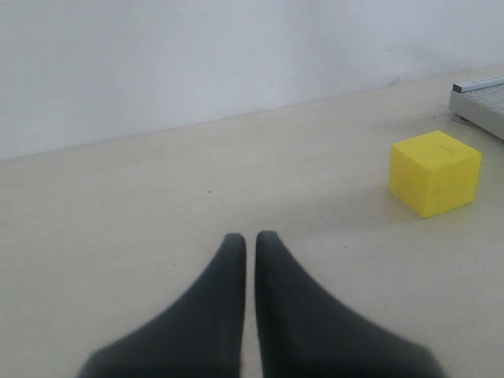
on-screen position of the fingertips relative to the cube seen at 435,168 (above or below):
below
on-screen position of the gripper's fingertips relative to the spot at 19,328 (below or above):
above
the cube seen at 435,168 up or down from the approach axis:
down
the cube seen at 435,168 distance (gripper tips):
0.309 meters
